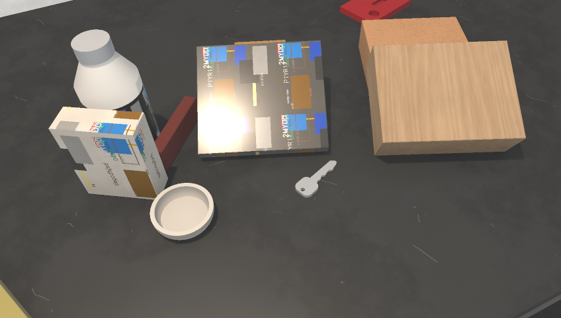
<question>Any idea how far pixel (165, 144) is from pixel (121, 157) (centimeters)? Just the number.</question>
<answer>6</answer>
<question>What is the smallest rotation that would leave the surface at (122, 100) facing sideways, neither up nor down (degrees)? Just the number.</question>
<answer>0</answer>
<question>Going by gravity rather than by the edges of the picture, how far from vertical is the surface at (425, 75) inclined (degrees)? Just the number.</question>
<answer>66</answer>
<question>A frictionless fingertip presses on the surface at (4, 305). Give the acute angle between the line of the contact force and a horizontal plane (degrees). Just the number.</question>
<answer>90</answer>
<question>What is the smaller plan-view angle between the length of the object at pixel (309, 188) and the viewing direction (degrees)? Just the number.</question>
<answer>47</answer>
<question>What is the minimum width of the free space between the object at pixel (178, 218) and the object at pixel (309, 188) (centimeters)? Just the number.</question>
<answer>8</answer>
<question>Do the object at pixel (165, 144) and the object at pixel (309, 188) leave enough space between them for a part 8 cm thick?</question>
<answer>Yes.</answer>
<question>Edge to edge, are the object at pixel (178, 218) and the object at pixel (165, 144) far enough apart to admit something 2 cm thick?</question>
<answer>Yes.</answer>
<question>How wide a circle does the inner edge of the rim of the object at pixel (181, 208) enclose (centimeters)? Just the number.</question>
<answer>5</answer>
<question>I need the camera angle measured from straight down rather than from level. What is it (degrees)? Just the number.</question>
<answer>40</answer>
